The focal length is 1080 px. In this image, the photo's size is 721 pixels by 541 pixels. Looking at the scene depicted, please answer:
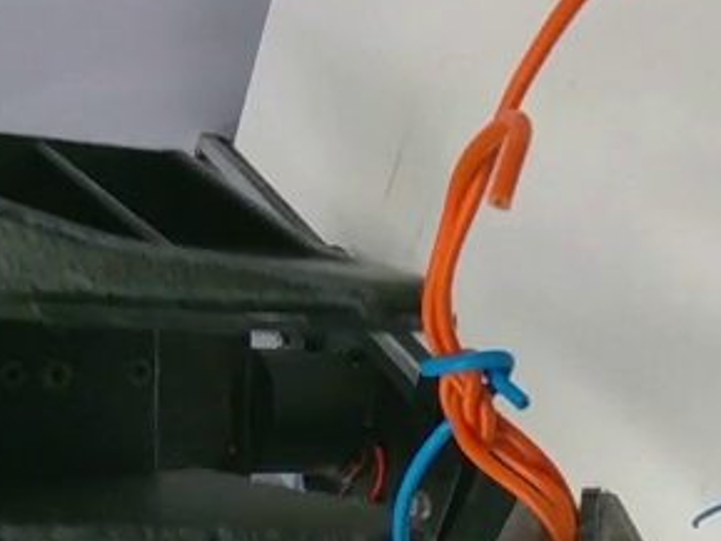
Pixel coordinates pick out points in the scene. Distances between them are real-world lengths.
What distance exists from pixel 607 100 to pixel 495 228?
0.085 meters

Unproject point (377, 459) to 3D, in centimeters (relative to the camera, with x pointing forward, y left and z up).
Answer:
(53.8, -1.0, -9.4)

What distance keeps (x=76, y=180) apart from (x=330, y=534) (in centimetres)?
8.3

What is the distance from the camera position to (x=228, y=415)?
525 mm

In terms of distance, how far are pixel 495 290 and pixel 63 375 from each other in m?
0.299

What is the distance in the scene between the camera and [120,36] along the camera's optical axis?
0.773 m

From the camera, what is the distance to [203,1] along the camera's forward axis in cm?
78.0

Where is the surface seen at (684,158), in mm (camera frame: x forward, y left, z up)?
(384, -118, 42)

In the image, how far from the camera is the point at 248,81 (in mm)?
818

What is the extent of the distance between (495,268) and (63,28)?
397 mm

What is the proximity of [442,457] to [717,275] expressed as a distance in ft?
0.591

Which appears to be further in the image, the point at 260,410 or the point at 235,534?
the point at 260,410

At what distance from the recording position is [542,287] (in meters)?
0.451

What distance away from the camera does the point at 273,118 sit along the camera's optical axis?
711mm

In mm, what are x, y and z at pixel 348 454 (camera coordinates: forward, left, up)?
(546, 5, -93)

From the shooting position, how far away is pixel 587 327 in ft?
1.384

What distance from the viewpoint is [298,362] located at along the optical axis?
0.543 m

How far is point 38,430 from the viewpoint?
0.650 feet

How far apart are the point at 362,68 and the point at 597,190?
0.218 m

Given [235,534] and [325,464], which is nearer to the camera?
[235,534]
